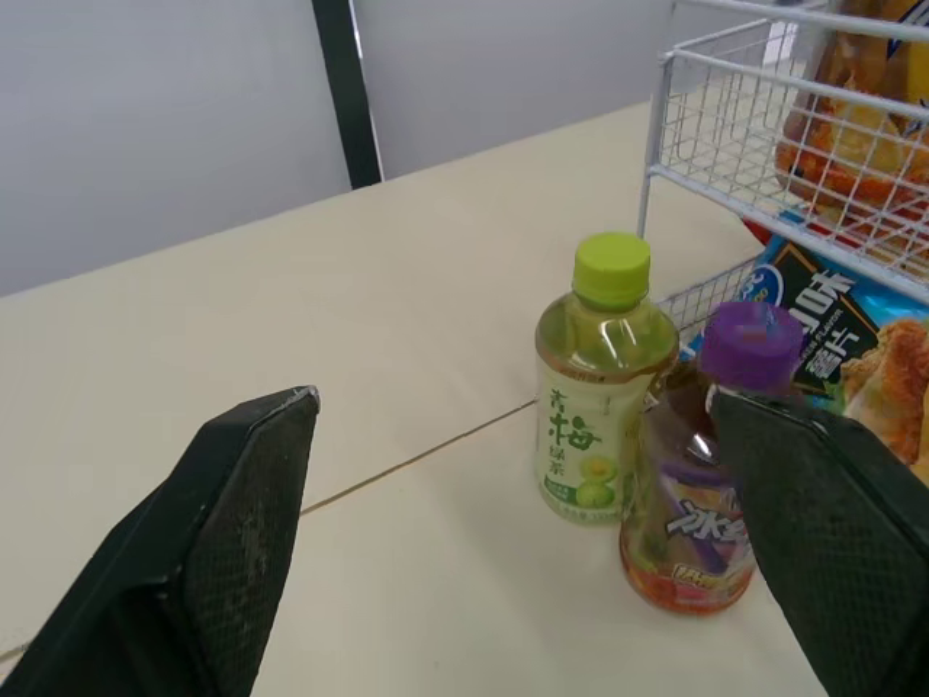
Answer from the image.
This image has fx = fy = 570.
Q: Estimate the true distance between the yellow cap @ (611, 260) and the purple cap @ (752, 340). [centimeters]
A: Around 6.2 cm.
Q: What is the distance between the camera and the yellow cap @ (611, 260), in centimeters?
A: Around 21.9 cm.
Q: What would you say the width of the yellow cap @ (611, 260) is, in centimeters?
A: Around 2.9 cm.
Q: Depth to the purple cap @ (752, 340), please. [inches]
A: Around 7.0 in.
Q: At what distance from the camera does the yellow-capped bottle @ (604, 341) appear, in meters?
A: Around 0.232 m.
